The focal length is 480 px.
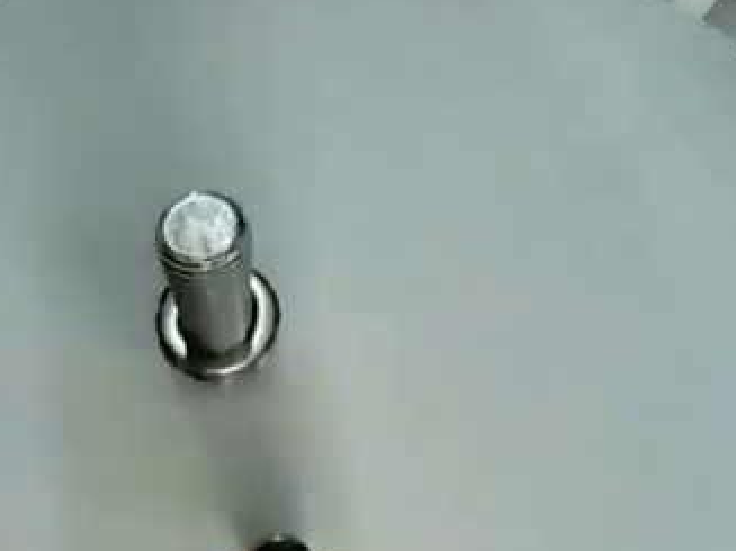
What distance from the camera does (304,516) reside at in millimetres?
126

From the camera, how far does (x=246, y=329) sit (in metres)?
0.12

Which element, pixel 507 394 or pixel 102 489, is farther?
pixel 507 394

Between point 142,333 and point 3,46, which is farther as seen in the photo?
point 3,46

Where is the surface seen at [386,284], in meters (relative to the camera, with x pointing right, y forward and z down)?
(0.006, 0.167, 0.003)

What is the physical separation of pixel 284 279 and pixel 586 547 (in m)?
0.15

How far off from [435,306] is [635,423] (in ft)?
0.33

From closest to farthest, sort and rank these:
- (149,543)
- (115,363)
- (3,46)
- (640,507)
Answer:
(149,543) → (115,363) → (640,507) → (3,46)

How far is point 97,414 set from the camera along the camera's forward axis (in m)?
0.12

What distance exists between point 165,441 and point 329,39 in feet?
0.67

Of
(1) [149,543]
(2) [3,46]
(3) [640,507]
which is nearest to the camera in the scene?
(1) [149,543]

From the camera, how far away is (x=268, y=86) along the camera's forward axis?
20.0cm

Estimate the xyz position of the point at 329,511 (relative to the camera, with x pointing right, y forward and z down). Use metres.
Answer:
(-0.009, 0.128, 0.069)

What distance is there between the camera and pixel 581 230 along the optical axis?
0.676 ft

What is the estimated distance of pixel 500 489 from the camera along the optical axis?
0.473 ft

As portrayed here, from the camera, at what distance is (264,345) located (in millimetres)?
128

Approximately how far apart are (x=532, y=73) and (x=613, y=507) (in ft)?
0.75

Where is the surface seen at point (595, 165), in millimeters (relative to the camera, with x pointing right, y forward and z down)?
(123, 232, -62)

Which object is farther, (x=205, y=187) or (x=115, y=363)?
(x=205, y=187)

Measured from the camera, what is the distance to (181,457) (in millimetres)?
125

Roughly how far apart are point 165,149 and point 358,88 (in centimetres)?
9.2

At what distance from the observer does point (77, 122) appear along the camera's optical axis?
0.563 feet

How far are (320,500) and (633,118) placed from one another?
29.8cm
